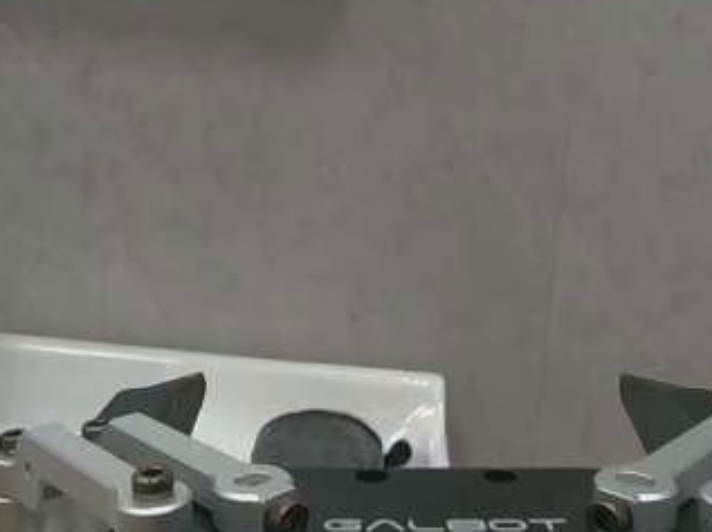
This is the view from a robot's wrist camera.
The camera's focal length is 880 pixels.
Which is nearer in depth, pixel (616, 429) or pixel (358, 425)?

Pixel (358, 425)

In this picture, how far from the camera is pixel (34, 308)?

~72.0 centimeters

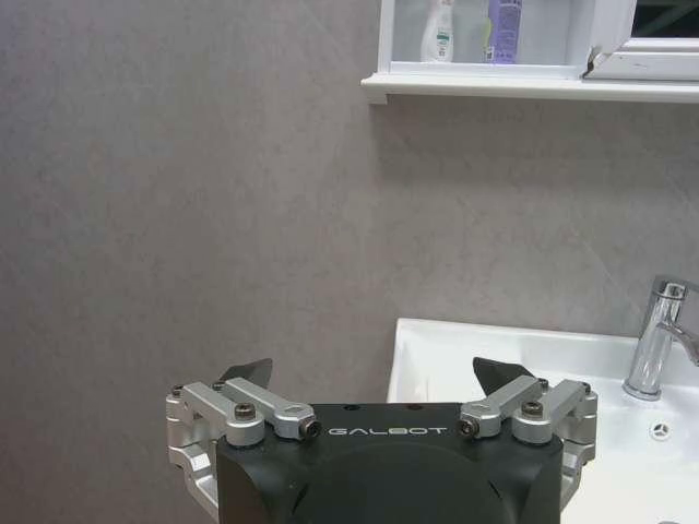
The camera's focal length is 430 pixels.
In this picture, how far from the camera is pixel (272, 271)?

~78.7 centimeters

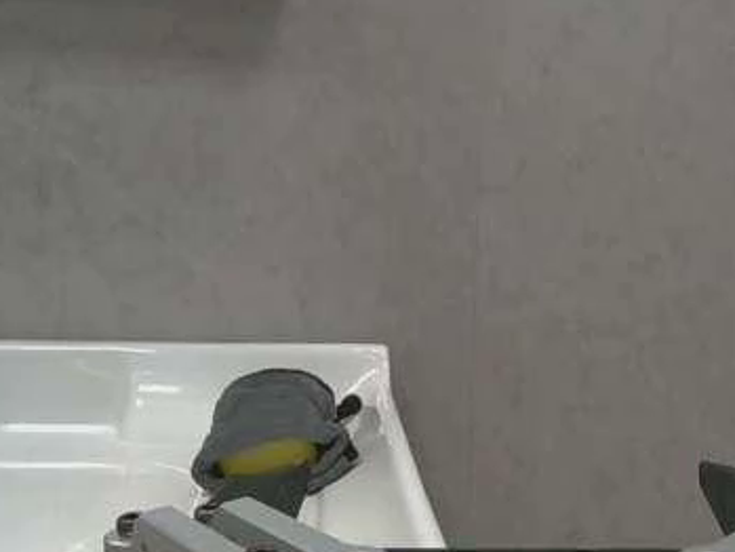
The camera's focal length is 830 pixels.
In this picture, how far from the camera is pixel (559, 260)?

~77.1 centimeters

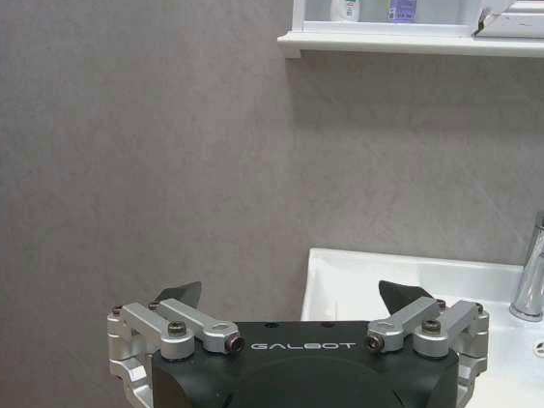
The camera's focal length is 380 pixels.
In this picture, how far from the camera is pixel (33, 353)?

~92.7 centimeters

